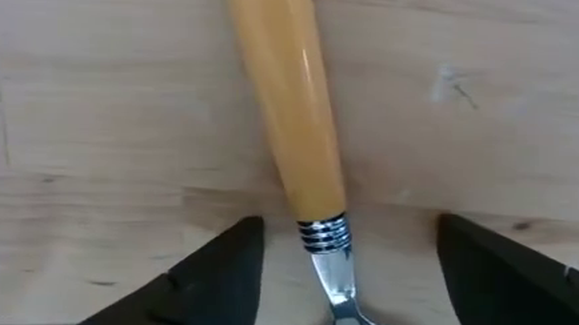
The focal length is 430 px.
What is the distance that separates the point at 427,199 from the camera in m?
0.108

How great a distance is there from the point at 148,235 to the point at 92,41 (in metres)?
0.050

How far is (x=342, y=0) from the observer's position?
9.1cm

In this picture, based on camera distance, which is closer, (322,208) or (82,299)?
(322,208)

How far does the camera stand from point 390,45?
0.313ft

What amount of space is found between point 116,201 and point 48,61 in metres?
0.037

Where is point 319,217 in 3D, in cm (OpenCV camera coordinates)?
(0.7, 1.2, 9.7)

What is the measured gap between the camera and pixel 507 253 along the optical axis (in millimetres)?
79

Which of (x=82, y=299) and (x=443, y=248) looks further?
(x=82, y=299)

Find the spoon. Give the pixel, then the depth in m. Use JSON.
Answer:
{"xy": [282, 111], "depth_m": 0.088}

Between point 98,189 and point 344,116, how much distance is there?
0.214ft

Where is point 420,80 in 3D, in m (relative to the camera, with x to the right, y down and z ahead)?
(0.030, -0.019, 0.098)

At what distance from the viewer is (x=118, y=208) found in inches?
4.47

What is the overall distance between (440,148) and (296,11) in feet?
0.160

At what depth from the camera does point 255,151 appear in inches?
4.19

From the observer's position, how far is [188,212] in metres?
0.113

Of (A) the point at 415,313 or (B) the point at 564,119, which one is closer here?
(B) the point at 564,119

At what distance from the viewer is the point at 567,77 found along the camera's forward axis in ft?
0.316
